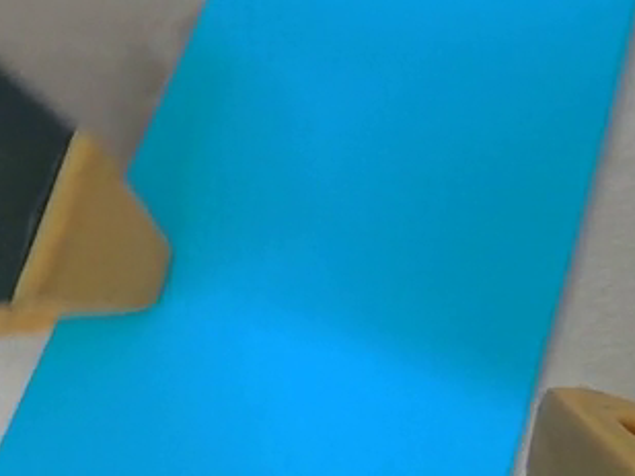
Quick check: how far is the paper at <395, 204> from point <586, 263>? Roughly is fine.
4 cm
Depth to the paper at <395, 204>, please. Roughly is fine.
19 cm
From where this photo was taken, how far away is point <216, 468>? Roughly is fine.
19 cm
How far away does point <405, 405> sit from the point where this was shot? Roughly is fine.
18 cm
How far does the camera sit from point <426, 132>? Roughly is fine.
19 cm
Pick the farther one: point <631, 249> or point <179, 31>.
point <179, 31>
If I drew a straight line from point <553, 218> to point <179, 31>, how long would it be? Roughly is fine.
11 cm
